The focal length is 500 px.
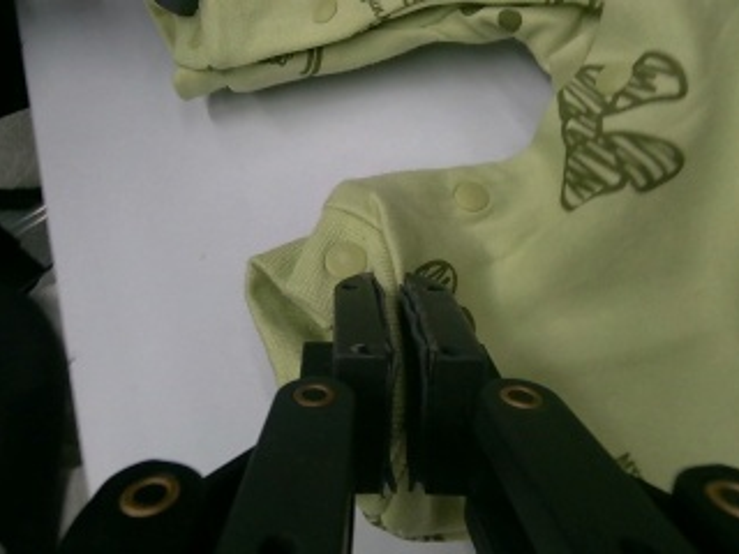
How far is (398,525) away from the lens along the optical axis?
0.287 ft

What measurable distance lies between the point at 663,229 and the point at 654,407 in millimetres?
35

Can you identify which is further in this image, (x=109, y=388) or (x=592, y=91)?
(x=109, y=388)

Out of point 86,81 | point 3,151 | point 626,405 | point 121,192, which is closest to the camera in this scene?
point 626,405

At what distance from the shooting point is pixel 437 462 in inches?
2.94

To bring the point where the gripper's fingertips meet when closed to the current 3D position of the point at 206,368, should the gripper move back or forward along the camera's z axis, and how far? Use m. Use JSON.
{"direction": "forward", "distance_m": 0.046}

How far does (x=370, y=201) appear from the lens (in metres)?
0.11

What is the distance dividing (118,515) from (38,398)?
243mm

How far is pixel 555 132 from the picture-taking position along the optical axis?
0.12 meters

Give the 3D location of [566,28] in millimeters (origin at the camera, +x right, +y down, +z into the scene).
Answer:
(57, -72, 149)

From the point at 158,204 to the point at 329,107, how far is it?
77mm

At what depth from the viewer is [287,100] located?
194 millimetres

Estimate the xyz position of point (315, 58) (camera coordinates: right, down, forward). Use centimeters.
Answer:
(-1.9, -7.8, 17.7)

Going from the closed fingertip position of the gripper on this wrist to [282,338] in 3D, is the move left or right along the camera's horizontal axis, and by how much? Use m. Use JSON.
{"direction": "left", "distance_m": 0.020}

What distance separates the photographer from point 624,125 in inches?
4.44

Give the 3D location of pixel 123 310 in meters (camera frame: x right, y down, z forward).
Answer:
(-0.090, 0.012, 0.178)

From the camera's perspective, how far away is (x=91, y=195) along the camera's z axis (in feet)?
0.68

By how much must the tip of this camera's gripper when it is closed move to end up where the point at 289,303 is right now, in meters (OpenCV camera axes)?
(-0.020, 0.000, 0.004)

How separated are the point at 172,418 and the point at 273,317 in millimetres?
69

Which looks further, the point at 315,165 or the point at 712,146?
the point at 315,165

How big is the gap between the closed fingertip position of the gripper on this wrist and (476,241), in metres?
0.03

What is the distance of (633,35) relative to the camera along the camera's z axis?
11.7 centimetres

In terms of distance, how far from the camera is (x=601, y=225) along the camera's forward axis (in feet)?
0.35

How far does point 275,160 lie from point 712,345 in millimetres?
143

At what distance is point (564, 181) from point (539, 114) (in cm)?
5.2

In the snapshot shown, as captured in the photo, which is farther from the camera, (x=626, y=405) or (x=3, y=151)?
(x=3, y=151)

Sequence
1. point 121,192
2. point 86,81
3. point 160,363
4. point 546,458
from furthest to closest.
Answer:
point 86,81
point 121,192
point 160,363
point 546,458
